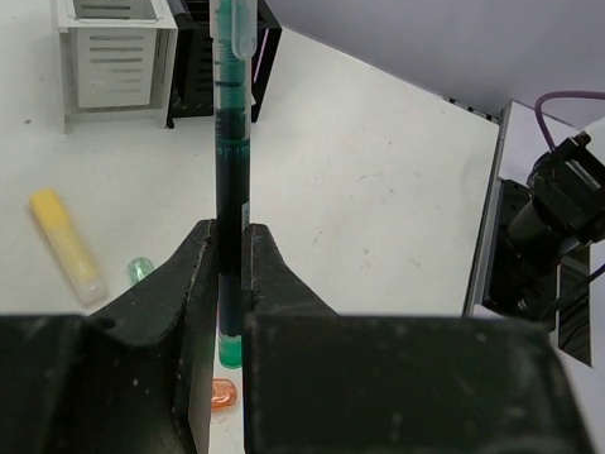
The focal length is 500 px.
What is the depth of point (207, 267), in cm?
10.7
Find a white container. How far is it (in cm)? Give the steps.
Location: (114, 22)
Edges: (57, 32), (174, 23)
Size in the image = sqrt((174 - 57)**2 + (32 - 23)**2) = 117 px
Actual size ~ 10.5 cm
Distance from the camera = focal length * actual size / size in the image = 500 * 10.5 / 117 = 44.9 cm
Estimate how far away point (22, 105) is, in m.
0.538
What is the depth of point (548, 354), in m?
0.033
